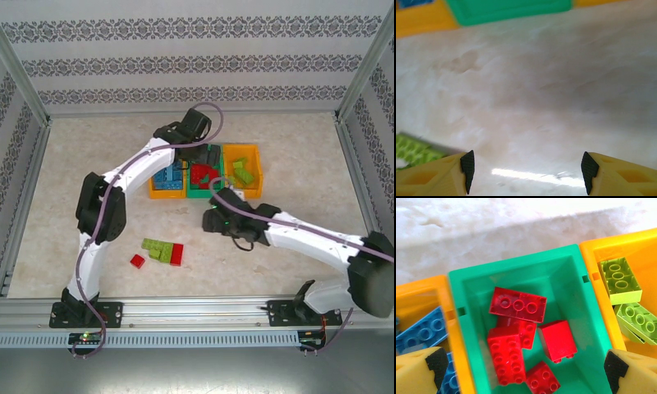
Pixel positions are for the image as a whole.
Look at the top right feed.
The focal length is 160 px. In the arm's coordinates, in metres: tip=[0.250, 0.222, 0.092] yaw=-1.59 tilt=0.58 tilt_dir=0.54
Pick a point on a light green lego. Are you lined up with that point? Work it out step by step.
Light green lego: pixel (414, 150)
Going straight down, the gripper lands at: (552, 135)
Offset right in the image ≈ -0.187 m
Offset up in the image ≈ -0.030 m
Image right, in the arm's axes = (cos(yaw), sin(yaw)) = (cos(-1.59), sin(-1.59)) = (-0.019, -1.000)
Image up, in the arm's axes = (-sin(yaw), cos(yaw)) = (1.000, -0.019)
Move = offset right * image right + offset up * image up = -0.187 * (-0.019, -1.000) + (-0.030) * (1.000, -0.019) = (-0.026, 0.188) m
Goal = tip + move = (0.250, 0.222) + (-0.026, 0.188) = (0.224, 0.410) m
Distance to move = sqrt((-0.026)^2 + 0.188^2) = 0.190 m
Lined up (within 0.02 m)? 0.190 >= 0.02, so no
